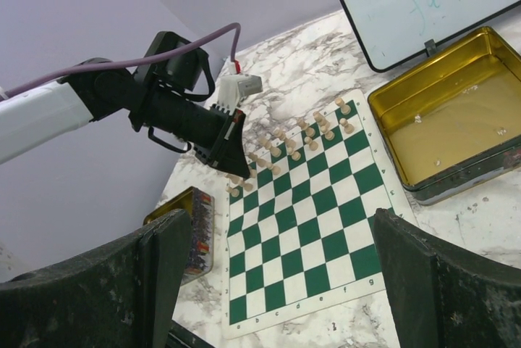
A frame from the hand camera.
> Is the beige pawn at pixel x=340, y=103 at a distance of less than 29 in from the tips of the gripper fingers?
yes
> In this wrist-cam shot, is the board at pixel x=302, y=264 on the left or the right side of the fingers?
Right, judging by the image.
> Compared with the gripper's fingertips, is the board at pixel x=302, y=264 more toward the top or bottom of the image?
The board at pixel x=302, y=264 is nearer the bottom of the image than the gripper's fingertips.
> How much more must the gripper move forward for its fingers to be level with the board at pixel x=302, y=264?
About 11.2 cm along the axis.
